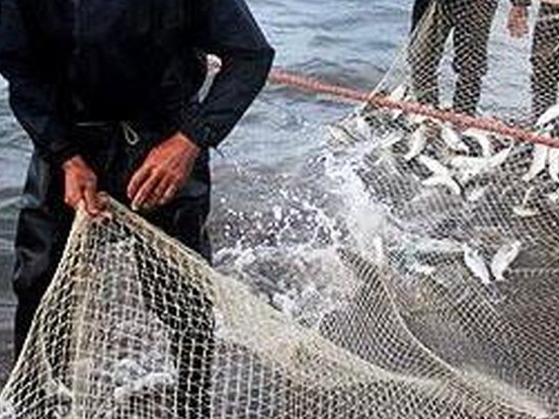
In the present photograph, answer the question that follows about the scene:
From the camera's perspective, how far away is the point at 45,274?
499cm

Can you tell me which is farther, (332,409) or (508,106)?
(508,106)

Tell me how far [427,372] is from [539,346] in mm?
985

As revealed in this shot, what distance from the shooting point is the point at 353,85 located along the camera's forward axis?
1258 cm

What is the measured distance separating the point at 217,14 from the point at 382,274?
9.85 feet

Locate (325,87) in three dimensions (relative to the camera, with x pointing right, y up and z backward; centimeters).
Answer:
(34, 90, -897)

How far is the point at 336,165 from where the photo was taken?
934cm

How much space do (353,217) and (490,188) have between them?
94cm

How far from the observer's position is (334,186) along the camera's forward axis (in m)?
9.01

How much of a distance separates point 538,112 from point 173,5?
500cm

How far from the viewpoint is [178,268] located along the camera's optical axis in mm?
4536

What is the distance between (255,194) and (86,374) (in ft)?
15.9

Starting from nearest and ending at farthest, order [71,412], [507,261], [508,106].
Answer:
[71,412] → [507,261] → [508,106]

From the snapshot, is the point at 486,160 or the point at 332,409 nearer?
the point at 332,409

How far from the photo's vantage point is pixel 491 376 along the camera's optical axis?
589cm

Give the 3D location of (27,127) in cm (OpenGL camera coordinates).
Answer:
(-93, 31, -461)

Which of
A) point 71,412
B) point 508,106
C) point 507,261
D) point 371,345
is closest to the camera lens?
point 71,412

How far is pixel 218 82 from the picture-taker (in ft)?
14.9

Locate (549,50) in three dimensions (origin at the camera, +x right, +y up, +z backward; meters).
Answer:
(1.95, 1.15, -8.72)

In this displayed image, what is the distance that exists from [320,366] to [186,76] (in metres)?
1.23

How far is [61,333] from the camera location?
178 inches

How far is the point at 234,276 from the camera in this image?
25.4 ft

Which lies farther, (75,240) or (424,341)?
(424,341)
